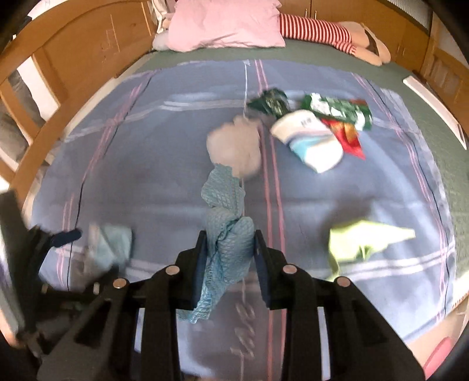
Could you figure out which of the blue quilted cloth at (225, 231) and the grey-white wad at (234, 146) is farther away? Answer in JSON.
{"estimate": "grey-white wad"}
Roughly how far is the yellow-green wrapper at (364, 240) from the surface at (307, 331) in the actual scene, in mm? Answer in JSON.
{"estimate_mm": 154}
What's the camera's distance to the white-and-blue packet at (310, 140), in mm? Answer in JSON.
{"estimate_mm": 212}
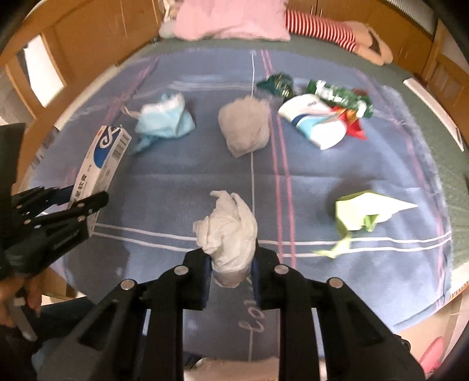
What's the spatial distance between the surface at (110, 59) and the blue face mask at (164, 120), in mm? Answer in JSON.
{"estimate_mm": 562}
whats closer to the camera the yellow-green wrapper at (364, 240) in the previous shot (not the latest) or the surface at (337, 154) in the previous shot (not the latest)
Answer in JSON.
{"estimate": "yellow-green wrapper at (364, 240) in the previous shot (not the latest)"}
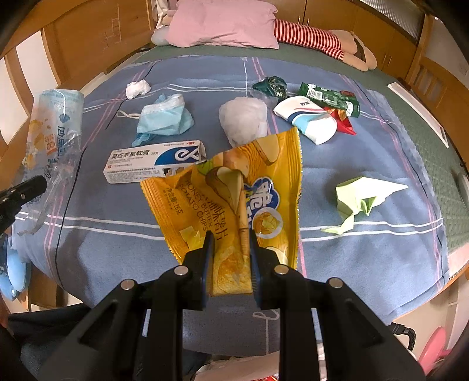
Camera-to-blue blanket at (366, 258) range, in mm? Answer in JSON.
{"estimate_mm": 164}
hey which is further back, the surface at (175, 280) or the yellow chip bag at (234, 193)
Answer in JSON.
{"estimate": "yellow chip bag at (234, 193)"}
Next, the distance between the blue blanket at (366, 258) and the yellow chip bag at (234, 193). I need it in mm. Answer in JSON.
{"estimate_mm": 190}
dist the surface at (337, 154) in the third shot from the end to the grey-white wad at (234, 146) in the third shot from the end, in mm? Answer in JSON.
{"estimate_mm": 138}
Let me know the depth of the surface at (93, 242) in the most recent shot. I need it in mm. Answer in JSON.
{"estimate_mm": 168}
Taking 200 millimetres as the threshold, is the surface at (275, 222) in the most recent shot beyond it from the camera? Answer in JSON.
{"estimate": false}
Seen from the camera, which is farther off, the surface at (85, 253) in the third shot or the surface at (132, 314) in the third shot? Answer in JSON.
{"estimate": "surface at (85, 253) in the third shot"}
